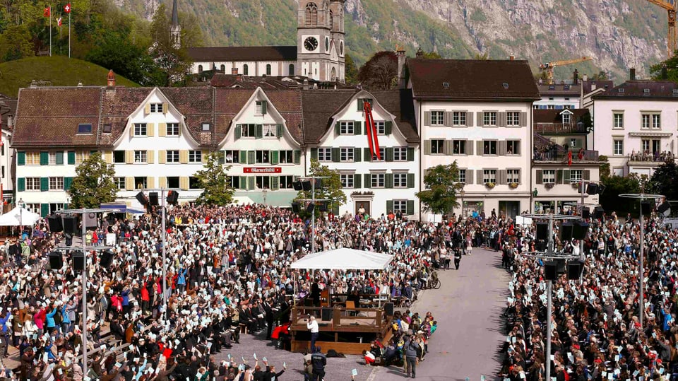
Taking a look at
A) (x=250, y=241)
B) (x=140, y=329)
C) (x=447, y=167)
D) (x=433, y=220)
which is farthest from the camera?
(x=447, y=167)

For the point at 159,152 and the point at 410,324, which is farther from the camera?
the point at 159,152

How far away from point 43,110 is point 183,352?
169ft

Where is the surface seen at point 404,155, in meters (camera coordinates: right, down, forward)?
(4.70, -2.49, 78.19)

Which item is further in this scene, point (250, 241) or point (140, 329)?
point (250, 241)

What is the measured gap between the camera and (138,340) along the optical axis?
108 feet

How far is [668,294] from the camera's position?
3881 centimetres

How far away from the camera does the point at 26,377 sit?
29641 mm

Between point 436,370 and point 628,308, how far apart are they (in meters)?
7.21

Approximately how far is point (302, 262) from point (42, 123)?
44003mm

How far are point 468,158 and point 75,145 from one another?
1110 inches

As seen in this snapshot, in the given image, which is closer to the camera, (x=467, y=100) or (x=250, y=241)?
(x=250, y=241)

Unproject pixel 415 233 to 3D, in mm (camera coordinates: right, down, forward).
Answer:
(4170, 2344, 59125)

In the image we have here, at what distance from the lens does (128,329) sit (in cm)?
3575

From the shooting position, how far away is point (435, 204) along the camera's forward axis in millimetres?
72812

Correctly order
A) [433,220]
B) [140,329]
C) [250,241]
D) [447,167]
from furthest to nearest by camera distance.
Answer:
[447,167], [433,220], [250,241], [140,329]

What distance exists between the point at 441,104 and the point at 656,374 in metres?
52.7

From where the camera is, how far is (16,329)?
36.0 metres

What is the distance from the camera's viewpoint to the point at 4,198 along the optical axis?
79.6 meters

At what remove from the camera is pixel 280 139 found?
7812 cm

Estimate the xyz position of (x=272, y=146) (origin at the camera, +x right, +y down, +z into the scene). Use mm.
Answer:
(-4740, -3143, 78000)

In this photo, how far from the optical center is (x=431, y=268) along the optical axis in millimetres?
52094

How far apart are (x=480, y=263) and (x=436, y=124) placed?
2354cm
